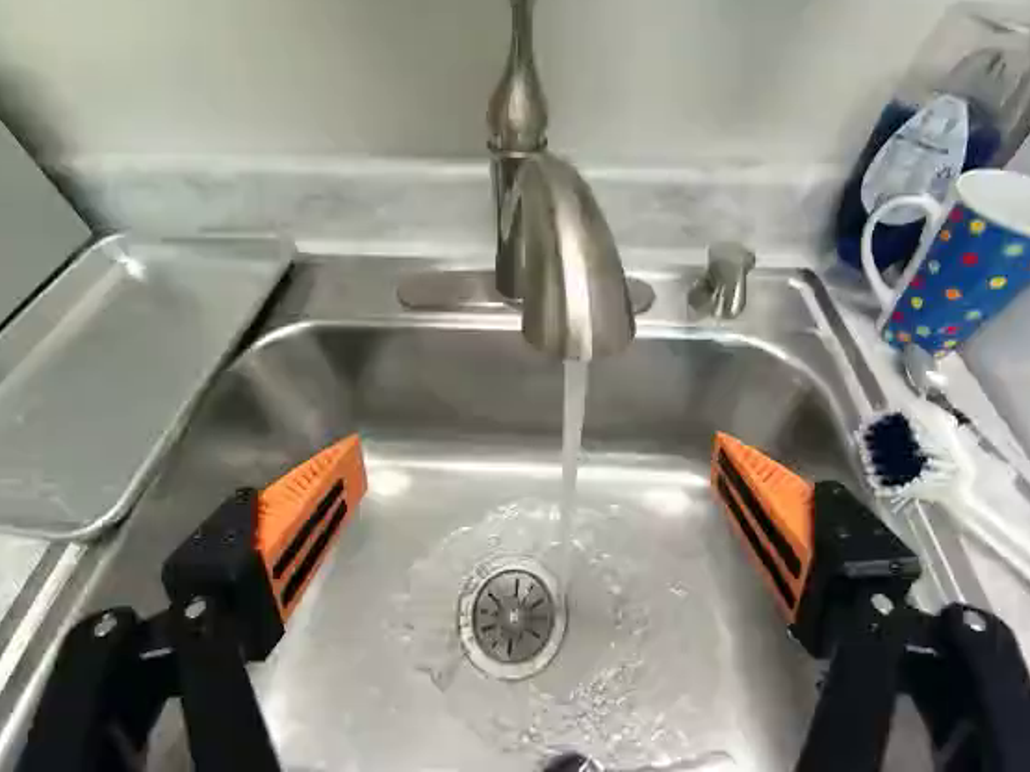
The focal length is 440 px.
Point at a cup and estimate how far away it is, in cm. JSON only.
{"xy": [1003, 225], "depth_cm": 29.5}
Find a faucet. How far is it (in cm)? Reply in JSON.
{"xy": [557, 262], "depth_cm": 19.2}
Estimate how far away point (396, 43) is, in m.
0.378
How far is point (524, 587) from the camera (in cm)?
48.1
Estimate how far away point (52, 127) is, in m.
0.443
